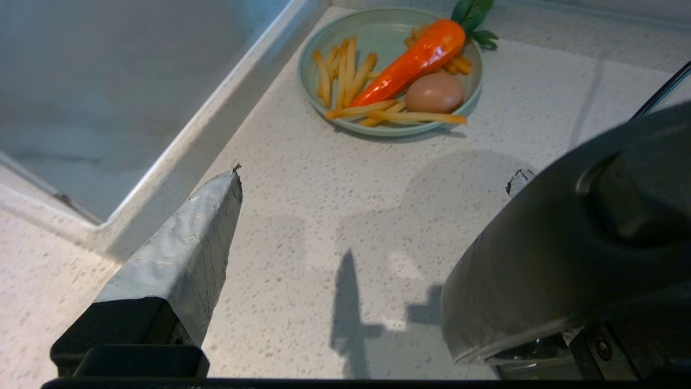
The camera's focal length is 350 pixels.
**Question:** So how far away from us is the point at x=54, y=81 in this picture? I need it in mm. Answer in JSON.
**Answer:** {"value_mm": 216}

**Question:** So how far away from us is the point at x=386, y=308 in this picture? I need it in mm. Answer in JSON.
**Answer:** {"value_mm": 280}

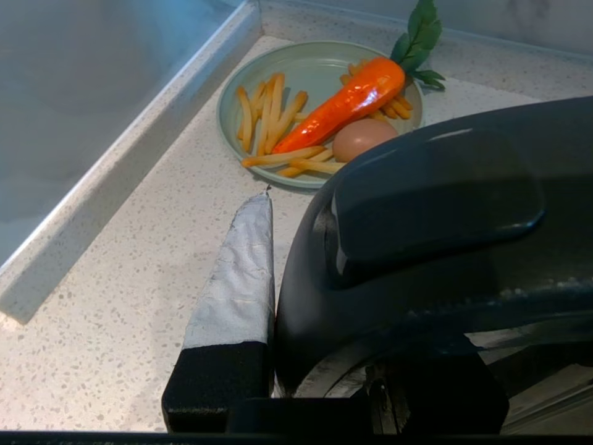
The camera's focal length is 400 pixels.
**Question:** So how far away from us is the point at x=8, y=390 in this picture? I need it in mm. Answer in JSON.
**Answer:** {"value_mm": 283}

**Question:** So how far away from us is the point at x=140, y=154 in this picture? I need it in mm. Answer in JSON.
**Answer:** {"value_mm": 374}

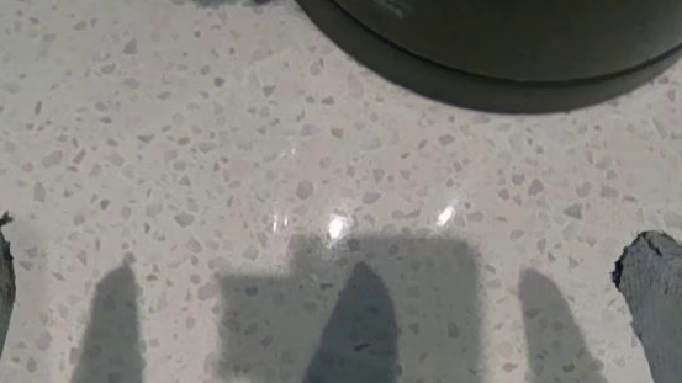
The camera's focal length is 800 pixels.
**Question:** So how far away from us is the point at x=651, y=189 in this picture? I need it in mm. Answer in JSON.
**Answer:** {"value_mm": 230}

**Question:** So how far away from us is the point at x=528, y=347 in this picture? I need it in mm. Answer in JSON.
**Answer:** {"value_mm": 206}

